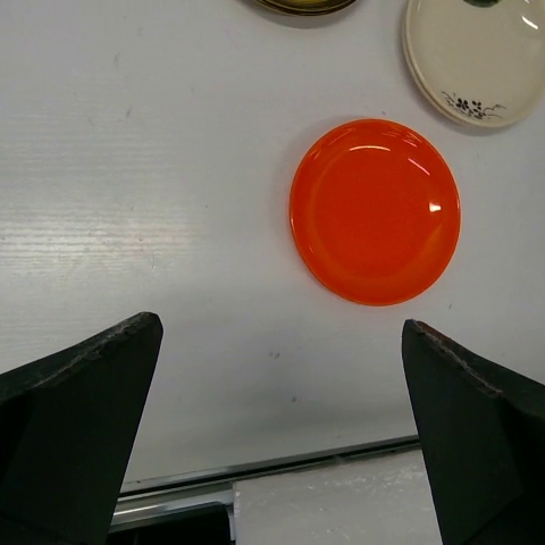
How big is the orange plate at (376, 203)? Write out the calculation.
Real size ≈ 15.0 cm
Opposite edges: (374, 119), (374, 304)
Apparent size = 304 - 119 = 185 px
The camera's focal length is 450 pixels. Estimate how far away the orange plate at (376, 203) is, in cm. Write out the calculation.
Distance = focal length · real size / apparent size = 450 · 15.0 / 185 = 36.5 cm
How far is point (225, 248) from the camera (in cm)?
34.0
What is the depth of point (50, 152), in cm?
30.8
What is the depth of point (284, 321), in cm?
35.2
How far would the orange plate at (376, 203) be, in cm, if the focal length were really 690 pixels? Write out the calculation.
Distance = focal length · real size / apparent size = 690 · 15.0 / 185 = 55.9 cm
